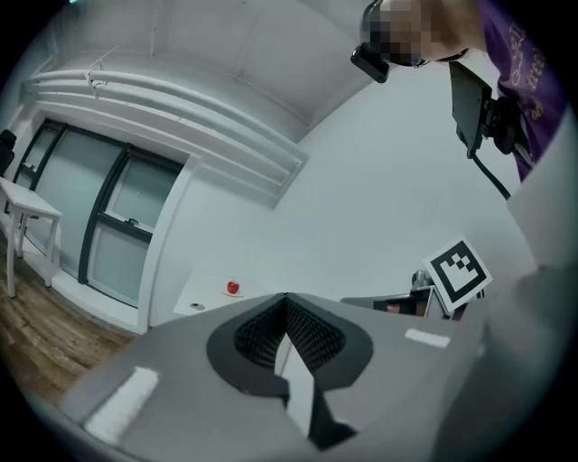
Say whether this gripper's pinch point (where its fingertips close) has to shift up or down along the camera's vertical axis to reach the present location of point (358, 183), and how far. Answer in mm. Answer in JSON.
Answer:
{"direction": "up", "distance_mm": 316}

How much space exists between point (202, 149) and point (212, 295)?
4.448 feet

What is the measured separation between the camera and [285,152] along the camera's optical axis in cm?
127.8

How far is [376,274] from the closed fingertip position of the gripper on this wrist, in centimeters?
52.4

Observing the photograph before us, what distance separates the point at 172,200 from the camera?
96.2 centimetres

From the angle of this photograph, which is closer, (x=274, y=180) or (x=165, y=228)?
(x=165, y=228)

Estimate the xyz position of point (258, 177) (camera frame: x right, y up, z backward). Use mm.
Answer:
(-336, 592, -1473)

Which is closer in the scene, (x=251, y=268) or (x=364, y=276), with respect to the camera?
(x=364, y=276)

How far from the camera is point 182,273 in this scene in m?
0.97

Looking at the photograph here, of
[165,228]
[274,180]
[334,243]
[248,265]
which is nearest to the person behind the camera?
[334,243]

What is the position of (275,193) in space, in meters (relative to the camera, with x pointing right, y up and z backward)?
(-0.156, 0.419, -1.556)

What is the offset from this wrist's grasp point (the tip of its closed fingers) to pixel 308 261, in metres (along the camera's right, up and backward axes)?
(0.119, -0.149, -0.731)

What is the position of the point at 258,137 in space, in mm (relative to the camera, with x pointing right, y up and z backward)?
(-281, 874, -1137)

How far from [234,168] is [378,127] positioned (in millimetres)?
1346

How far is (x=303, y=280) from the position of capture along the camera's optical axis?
814 millimetres

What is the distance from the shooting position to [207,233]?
112.8cm

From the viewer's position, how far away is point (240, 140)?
1.11m

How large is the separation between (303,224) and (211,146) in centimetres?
127.0

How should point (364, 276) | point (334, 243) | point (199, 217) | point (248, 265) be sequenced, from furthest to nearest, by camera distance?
point (248, 265)
point (199, 217)
point (334, 243)
point (364, 276)

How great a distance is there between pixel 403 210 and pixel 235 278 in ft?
4.39

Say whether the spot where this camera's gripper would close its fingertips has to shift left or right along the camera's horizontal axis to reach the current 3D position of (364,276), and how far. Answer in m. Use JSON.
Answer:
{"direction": "right", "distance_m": 0.316}

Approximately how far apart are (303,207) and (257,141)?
76.4 cm

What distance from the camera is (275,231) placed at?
54.84 inches

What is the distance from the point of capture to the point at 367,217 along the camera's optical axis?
604mm

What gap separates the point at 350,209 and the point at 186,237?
1.28 metres

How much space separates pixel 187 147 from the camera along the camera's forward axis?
3.439 feet

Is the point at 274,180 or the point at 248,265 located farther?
the point at 274,180
